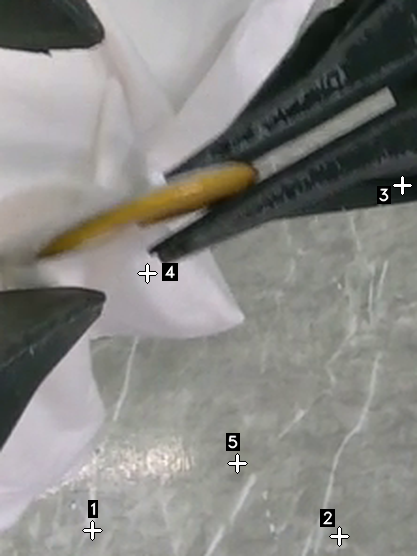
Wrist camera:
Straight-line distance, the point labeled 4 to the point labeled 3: 204 mm.
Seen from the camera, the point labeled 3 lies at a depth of 175 mm.
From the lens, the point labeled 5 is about 377 mm away.
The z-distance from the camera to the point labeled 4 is 363 mm.
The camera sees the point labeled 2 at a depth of 395 mm.
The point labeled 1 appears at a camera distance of 339 mm.
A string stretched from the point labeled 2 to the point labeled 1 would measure 132 mm.
